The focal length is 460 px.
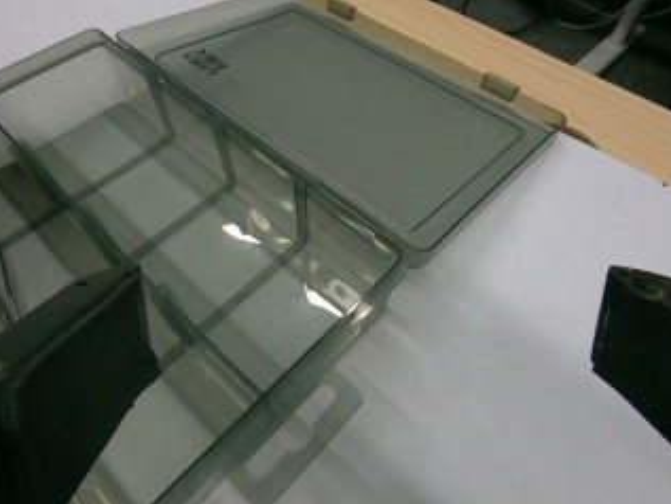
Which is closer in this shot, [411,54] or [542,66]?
[411,54]

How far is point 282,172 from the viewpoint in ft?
0.59

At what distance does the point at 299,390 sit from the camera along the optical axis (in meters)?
0.13

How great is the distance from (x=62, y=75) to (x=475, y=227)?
0.21 metres

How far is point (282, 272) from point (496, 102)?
0.15m

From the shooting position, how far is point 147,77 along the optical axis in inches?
8.37

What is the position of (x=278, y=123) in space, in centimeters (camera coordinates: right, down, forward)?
(-3.0, -6.7, 23.9)

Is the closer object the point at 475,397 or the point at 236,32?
the point at 475,397

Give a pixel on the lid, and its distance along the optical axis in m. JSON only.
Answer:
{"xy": [358, 115], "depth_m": 0.247}

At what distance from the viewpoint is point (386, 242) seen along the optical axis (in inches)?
6.21

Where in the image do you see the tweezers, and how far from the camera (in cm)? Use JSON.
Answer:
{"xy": [1, 278], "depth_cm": 19.1}

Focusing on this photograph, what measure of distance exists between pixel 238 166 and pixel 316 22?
147 millimetres

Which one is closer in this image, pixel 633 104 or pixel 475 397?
pixel 475 397

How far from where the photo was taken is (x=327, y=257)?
0.20m

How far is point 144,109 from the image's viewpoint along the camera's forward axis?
24.5 centimetres

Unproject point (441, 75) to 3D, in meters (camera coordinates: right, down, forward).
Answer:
(0.061, -0.102, 0.265)

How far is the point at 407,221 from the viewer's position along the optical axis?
8.04 inches

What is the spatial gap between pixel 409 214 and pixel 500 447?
0.328 feet

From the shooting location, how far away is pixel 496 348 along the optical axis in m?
0.18
